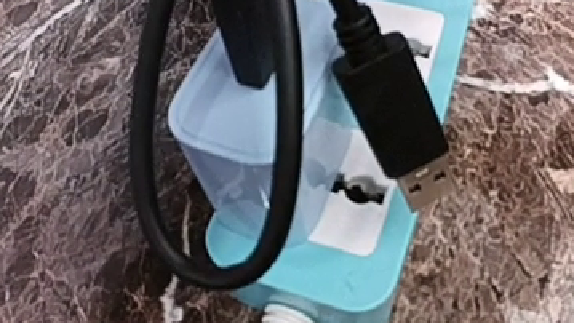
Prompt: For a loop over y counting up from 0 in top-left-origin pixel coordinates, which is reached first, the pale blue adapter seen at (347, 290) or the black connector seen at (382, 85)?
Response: the black connector

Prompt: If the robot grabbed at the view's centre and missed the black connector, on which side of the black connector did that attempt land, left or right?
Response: left

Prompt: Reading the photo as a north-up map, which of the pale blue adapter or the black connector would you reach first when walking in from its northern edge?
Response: the black connector

